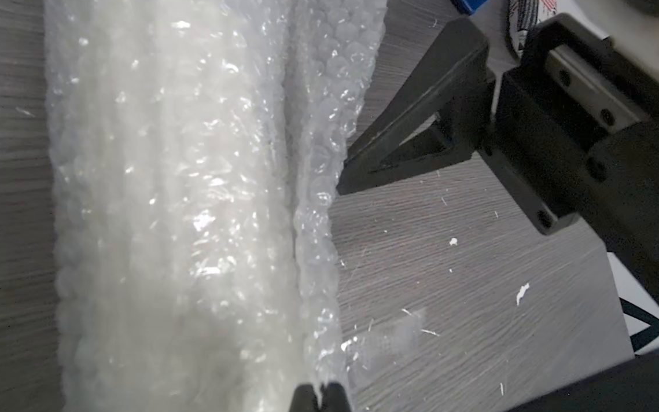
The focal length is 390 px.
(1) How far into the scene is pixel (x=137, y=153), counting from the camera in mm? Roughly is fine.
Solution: 110
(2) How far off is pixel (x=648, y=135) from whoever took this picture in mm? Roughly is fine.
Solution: 109
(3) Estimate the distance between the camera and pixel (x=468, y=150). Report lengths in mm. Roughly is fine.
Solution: 182
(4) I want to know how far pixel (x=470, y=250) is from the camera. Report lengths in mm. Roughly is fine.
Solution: 325
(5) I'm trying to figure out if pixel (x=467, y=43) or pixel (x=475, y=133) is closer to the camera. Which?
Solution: pixel (x=467, y=43)
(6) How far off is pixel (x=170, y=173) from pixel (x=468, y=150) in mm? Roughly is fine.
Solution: 132
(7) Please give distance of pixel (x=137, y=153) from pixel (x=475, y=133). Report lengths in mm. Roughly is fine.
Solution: 139
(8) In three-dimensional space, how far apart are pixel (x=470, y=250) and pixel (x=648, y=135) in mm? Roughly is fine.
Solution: 223
